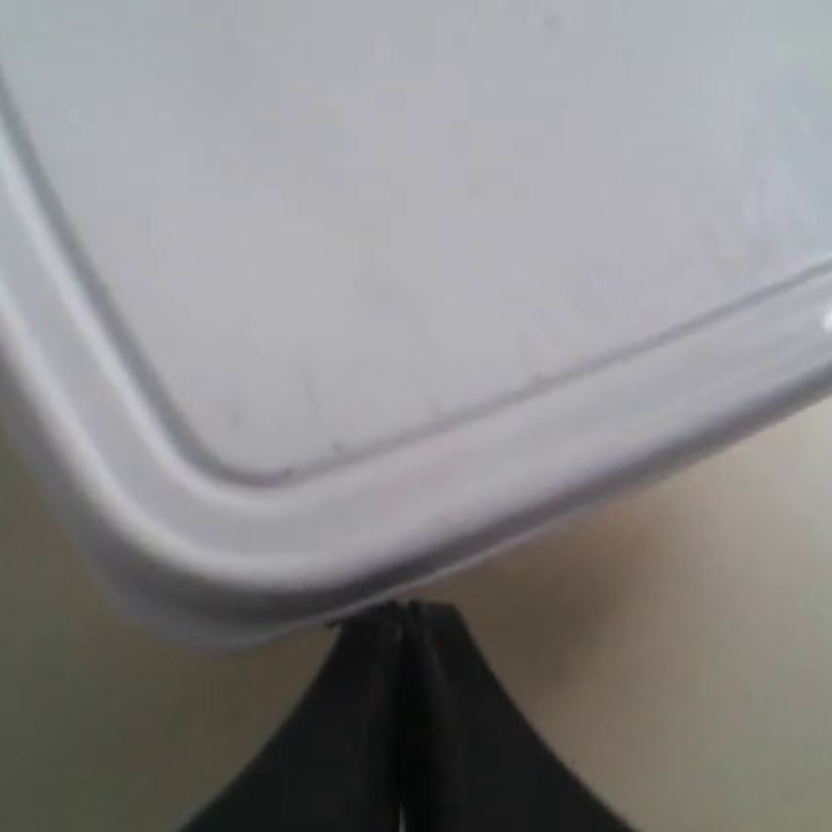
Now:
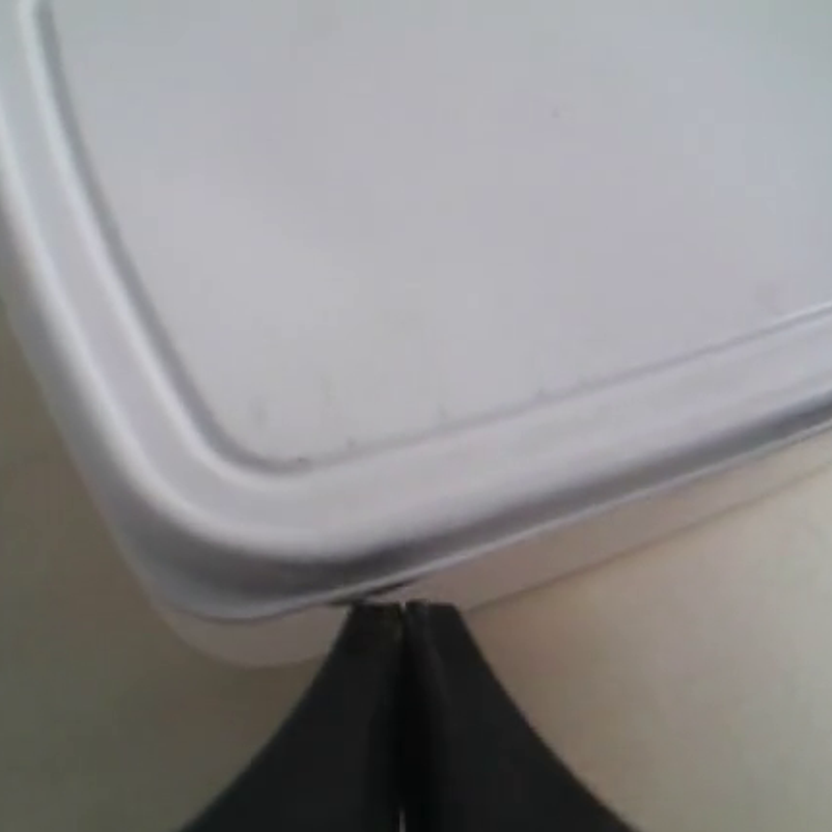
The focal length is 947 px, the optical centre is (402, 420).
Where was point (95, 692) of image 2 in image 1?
out of view
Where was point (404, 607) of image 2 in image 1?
on the gripper
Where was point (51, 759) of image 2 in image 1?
out of view
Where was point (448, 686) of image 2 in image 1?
on the gripper
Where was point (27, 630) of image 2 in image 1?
out of view
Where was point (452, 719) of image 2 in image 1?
on the gripper
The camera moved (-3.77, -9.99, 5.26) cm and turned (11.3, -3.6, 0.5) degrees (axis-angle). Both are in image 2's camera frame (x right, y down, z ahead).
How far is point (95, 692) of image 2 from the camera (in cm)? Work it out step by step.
In image 1: out of view, so can't triangulate
Depth ≈ 15.7 cm
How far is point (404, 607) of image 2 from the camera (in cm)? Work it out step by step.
In image 1: it moves with the camera, so can't triangulate
Depth ≈ 11.3 cm
